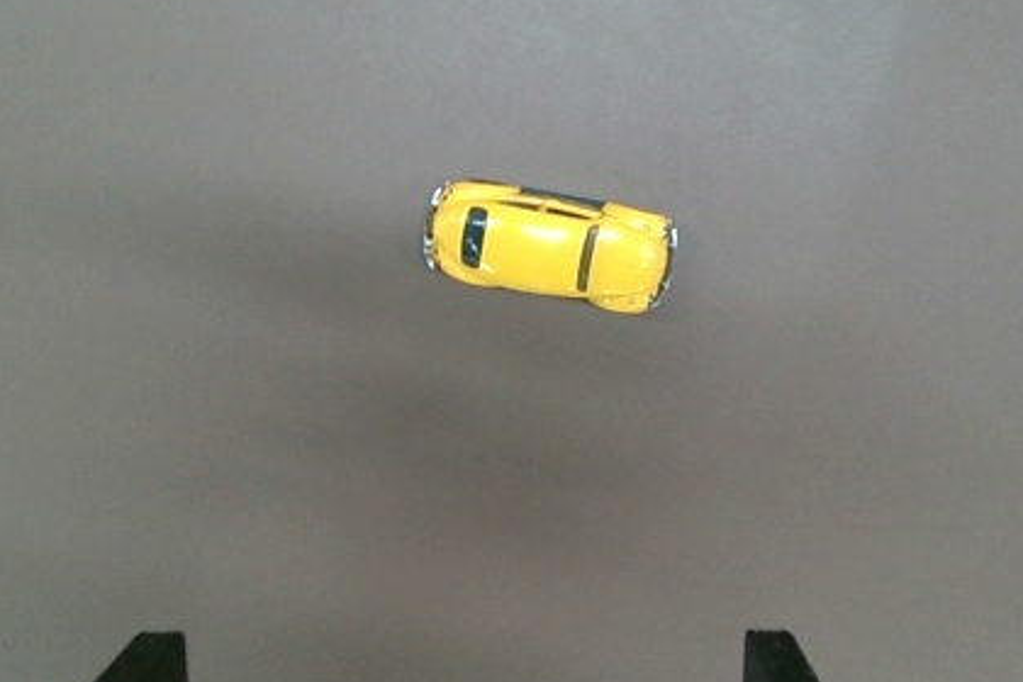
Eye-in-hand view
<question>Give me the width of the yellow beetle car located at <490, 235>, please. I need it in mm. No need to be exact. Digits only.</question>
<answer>43</answer>
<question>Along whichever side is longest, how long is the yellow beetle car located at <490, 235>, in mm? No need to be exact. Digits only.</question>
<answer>108</answer>
